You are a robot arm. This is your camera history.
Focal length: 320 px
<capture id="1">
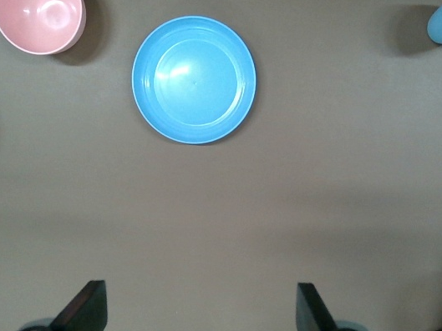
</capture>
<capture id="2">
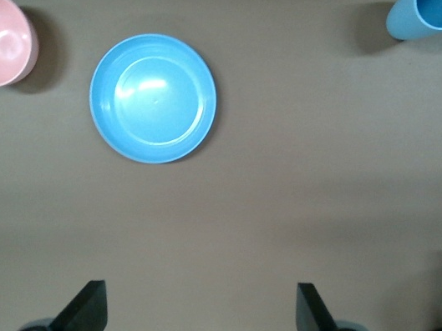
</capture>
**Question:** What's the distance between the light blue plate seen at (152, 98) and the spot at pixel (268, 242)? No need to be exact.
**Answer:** 31 cm

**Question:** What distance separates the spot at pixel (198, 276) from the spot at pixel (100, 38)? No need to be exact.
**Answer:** 43 cm

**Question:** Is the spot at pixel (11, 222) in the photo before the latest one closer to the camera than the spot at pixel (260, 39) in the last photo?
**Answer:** No

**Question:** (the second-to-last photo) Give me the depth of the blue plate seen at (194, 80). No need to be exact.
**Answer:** 53 cm

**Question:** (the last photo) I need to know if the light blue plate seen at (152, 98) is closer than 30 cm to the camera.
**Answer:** No

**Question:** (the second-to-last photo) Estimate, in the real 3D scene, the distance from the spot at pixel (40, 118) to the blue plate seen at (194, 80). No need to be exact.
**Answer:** 28 cm

